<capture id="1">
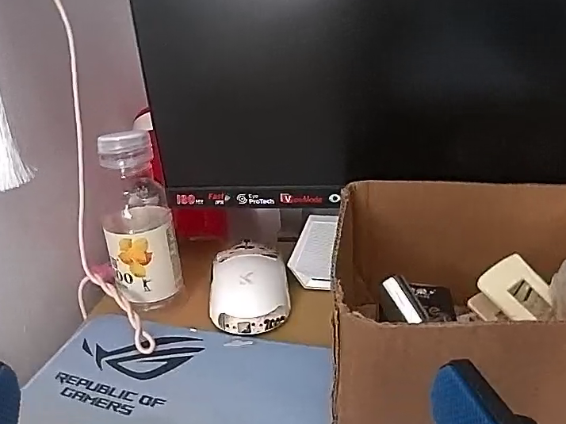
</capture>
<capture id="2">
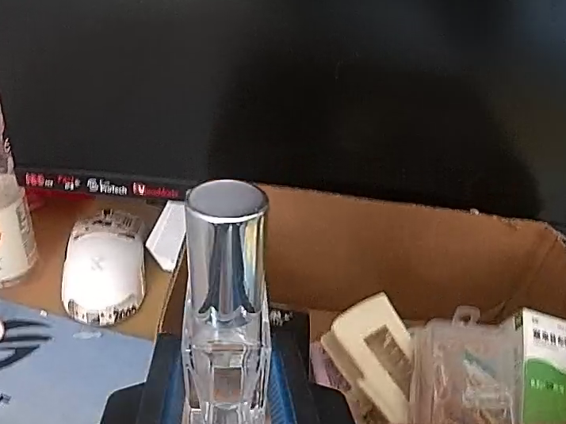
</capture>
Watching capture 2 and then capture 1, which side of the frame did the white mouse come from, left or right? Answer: left
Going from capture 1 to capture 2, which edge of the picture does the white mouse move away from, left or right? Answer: right
